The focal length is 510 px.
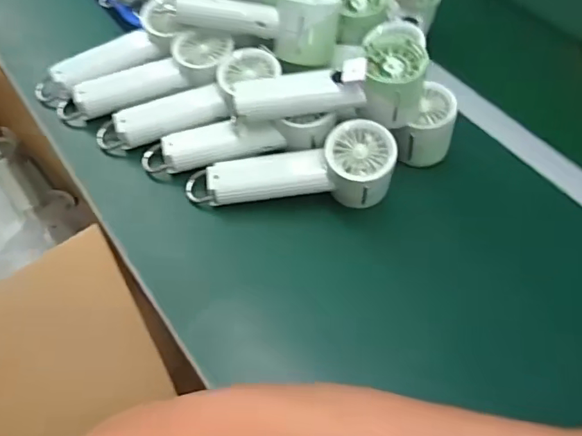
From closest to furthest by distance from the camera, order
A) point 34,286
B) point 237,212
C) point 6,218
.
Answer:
point 34,286 < point 237,212 < point 6,218

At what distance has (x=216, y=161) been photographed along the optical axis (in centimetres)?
48.0

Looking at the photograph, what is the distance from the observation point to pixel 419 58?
45.2cm

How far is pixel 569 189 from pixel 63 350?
0.559 metres

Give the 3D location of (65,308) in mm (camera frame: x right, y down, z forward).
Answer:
(-222, 88, 500)

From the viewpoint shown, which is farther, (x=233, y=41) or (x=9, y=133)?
(x=9, y=133)

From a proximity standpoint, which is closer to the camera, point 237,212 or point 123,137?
point 123,137

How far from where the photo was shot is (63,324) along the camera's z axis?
50.4 centimetres

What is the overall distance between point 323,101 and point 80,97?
0.842 feet

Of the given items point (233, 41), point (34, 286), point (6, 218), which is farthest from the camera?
point (6, 218)

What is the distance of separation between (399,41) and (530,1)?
600mm

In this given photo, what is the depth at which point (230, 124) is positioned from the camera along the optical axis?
497 millimetres

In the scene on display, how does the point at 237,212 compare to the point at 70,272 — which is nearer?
the point at 70,272

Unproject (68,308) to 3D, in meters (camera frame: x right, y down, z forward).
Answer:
(-0.219, 0.089, 0.501)

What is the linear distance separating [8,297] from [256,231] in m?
0.263

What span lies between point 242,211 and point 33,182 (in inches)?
16.08

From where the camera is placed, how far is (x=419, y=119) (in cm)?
49.0

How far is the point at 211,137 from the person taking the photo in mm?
494

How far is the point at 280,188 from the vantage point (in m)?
0.483

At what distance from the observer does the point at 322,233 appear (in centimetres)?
57.8

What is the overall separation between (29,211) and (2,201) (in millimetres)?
49

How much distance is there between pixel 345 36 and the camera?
1.729 feet

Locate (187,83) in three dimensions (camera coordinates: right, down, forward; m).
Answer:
(-0.112, -0.145, 0.538)
